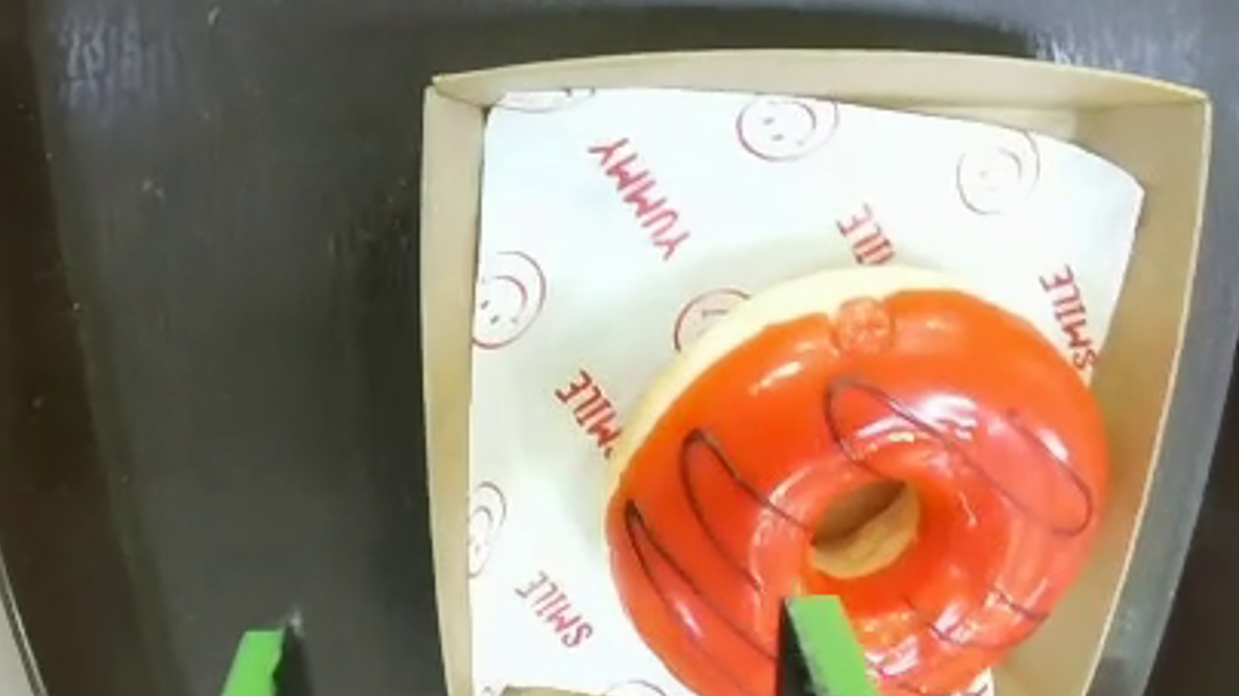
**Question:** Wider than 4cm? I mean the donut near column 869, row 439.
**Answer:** yep

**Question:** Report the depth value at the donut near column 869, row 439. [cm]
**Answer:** 17cm

